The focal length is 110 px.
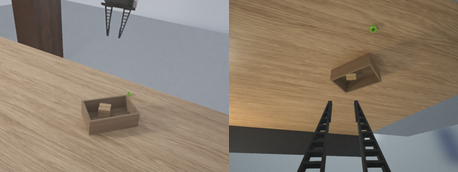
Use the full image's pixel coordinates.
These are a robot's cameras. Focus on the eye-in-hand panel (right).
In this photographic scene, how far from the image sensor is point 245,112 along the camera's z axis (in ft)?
2.237

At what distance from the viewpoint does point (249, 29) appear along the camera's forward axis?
24.7cm

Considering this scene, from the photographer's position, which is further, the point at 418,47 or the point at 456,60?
the point at 456,60

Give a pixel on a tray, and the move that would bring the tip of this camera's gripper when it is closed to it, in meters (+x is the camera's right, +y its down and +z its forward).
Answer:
[361,74], offset (0.061, -0.058, 0.219)

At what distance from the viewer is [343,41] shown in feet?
0.873

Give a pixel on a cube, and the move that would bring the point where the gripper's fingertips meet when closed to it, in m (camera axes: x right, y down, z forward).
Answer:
[351, 76], offset (0.024, -0.049, 0.181)

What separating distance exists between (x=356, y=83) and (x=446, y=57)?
10.27 inches

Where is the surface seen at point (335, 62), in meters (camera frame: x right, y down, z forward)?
(-0.021, -0.069, 0.323)

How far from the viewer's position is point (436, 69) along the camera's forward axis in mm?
342

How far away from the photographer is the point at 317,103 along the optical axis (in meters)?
0.551

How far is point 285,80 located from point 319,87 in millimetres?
125

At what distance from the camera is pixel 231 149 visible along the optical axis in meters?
0.856

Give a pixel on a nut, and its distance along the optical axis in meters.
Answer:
(372, 27), 0.231 meters

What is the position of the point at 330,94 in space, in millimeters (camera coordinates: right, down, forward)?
(-54, 34, 473)

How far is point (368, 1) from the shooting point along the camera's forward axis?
0.654 ft

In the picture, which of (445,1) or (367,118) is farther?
(367,118)

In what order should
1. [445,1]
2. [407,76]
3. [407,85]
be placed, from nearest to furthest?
[445,1] < [407,76] < [407,85]

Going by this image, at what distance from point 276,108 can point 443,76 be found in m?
0.766

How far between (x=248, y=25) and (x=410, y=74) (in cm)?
44.9

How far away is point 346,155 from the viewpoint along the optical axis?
1050 millimetres
